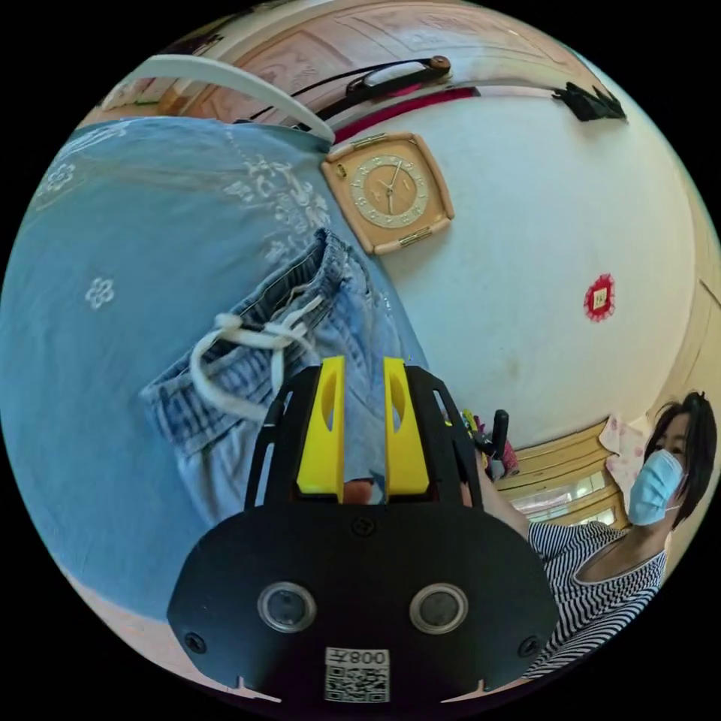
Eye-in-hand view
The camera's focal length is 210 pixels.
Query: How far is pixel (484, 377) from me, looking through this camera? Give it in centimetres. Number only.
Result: 106.7
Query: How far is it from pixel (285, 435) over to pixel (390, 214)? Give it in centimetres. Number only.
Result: 70.6
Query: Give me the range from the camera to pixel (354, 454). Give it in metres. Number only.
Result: 0.285
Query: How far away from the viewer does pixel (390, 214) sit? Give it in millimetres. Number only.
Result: 556
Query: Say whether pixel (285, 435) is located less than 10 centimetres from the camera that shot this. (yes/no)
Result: yes
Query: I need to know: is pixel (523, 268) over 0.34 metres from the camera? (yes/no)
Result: yes
